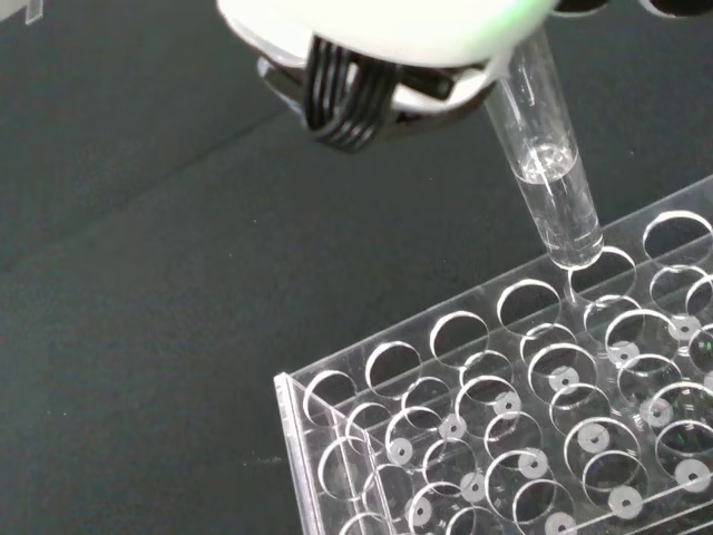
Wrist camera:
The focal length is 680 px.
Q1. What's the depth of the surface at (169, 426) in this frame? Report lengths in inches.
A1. 13.3

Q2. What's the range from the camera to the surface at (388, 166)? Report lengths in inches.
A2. 14.2

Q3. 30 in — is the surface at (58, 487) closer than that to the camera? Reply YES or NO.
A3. YES

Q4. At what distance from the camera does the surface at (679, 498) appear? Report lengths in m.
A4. 0.231

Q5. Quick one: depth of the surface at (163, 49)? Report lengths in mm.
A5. 503

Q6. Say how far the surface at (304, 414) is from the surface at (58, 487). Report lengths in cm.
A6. 19.2

